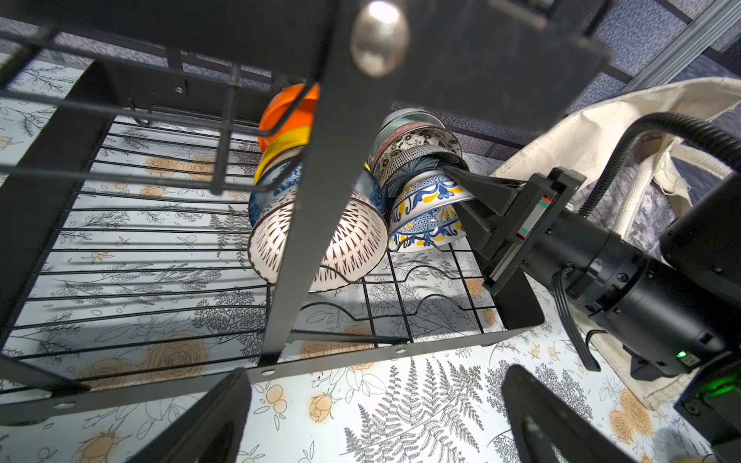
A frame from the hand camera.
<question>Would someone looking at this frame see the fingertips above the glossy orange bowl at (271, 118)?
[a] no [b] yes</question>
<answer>a</answer>
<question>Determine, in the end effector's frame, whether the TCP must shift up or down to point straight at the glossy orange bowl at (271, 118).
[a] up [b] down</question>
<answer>a</answer>
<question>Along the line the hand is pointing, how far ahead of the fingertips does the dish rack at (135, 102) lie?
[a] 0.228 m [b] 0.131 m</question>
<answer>a</answer>
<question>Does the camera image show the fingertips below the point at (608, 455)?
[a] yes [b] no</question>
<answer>b</answer>
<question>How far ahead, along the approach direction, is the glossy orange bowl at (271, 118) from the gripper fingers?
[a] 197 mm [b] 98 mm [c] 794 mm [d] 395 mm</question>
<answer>a</answer>
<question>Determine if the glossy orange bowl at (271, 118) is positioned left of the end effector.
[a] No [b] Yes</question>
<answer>b</answer>
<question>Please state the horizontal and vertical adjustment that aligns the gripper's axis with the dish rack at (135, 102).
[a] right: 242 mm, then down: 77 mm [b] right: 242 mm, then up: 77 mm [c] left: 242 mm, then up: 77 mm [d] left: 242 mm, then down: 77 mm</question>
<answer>c</answer>
